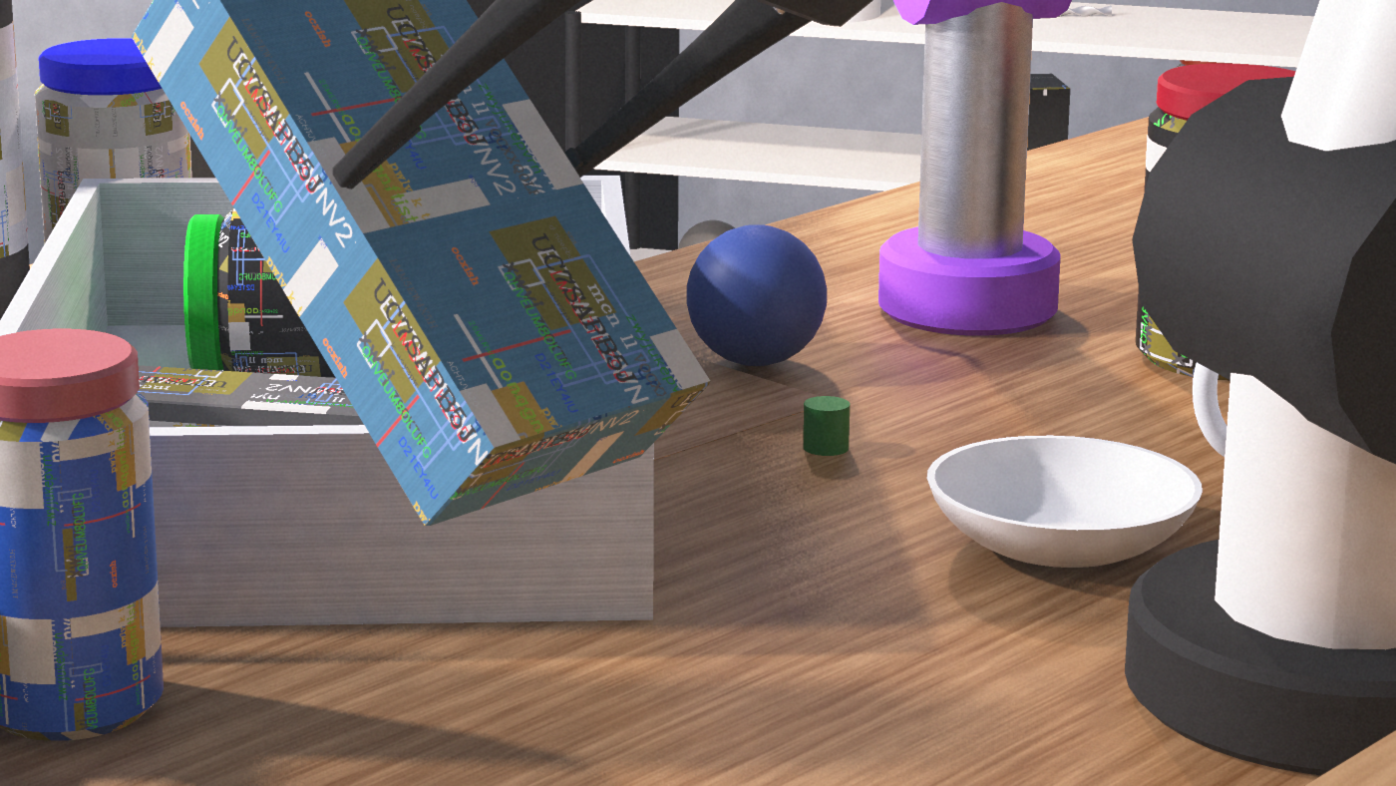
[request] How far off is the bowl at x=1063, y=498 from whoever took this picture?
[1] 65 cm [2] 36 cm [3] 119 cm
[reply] [3]
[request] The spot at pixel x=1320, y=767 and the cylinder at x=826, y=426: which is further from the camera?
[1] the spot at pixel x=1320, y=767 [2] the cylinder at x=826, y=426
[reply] [2]
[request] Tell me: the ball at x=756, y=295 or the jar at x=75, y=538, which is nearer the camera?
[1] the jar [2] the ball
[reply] [1]
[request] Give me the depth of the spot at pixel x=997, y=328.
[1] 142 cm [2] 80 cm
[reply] [1]
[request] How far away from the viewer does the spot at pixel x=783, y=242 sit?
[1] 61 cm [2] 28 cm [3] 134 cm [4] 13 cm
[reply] [3]
